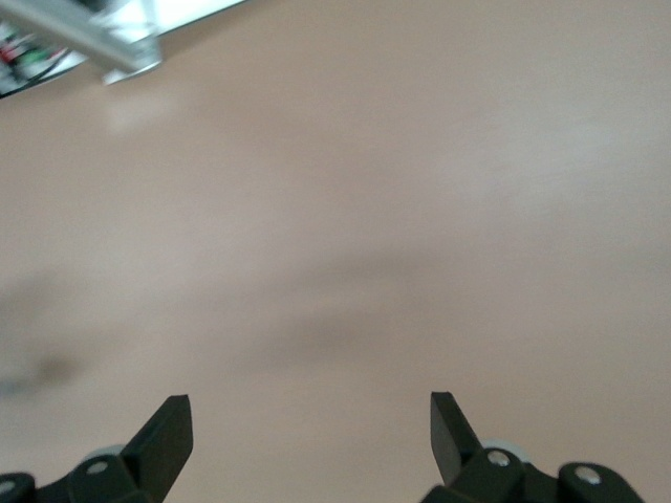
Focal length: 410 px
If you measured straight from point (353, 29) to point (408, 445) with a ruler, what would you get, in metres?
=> 0.516 m
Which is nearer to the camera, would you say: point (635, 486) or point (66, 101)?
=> point (635, 486)
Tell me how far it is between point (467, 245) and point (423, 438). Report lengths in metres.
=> 0.246 m
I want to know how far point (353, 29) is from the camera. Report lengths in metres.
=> 0.481 m
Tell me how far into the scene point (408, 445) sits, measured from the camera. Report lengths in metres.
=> 0.510 m
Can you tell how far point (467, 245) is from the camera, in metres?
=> 0.472 m
